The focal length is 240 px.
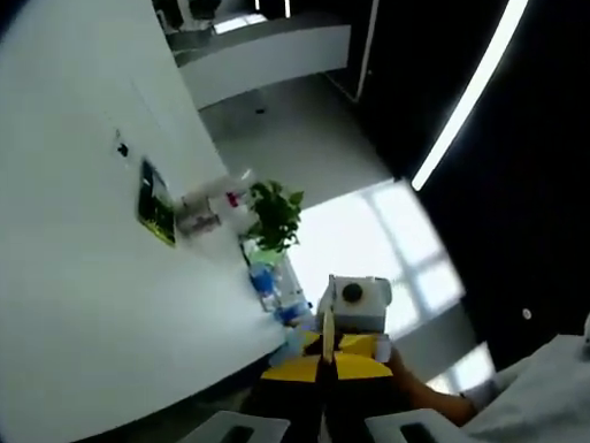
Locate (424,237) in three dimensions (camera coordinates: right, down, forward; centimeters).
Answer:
(154.4, 17.2, 261.5)

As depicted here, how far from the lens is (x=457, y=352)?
2058mm

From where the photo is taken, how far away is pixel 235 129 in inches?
127.10

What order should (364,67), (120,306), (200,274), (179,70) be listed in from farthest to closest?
(364,67)
(179,70)
(200,274)
(120,306)

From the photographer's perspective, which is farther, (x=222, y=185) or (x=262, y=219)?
(x=262, y=219)

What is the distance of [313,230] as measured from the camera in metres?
2.670

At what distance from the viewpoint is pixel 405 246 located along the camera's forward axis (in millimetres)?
2576

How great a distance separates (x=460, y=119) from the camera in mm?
1483

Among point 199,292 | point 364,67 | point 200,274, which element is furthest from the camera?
point 364,67

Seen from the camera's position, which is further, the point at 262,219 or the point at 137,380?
the point at 262,219

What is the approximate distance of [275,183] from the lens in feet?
4.265

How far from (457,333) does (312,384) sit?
3048mm

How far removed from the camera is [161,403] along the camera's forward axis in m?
0.176

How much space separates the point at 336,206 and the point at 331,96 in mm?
1975

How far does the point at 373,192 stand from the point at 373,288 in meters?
2.759

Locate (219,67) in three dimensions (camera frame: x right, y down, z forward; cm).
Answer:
(-91.1, -176.2, 229.2)

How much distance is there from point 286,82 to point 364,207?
8.324ft

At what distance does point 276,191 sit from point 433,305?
221.5cm

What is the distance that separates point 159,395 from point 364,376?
24.2cm

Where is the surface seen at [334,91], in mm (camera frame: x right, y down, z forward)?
(575, -2137, 3553)

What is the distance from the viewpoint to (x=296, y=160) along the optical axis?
3005mm

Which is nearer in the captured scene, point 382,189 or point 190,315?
point 190,315

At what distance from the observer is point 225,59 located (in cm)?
223.1
